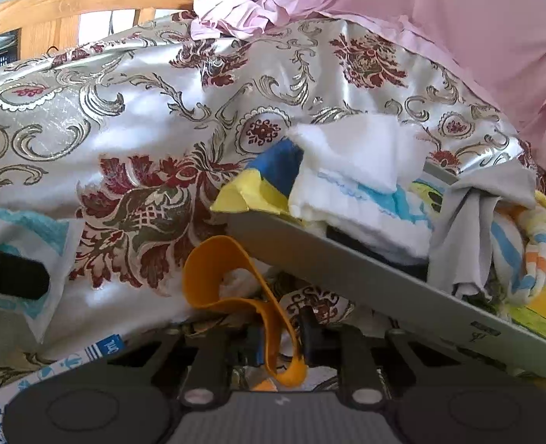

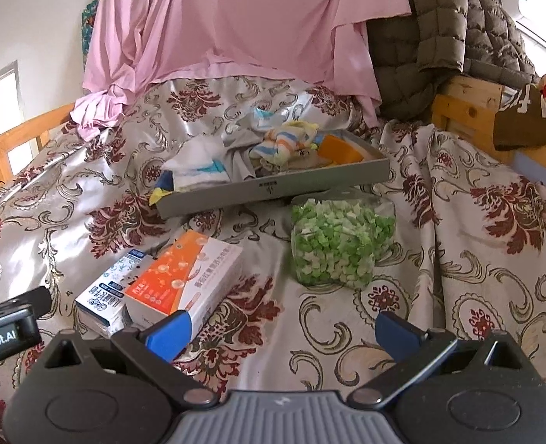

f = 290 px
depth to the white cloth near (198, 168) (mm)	442
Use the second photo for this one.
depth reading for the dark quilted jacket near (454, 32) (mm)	495
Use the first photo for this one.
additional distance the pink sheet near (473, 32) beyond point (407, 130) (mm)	331
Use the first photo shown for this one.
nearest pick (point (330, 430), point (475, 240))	point (330, 430)
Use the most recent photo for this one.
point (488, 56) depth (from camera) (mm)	558
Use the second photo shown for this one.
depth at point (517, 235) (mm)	271
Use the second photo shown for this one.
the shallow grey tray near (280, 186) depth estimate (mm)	408
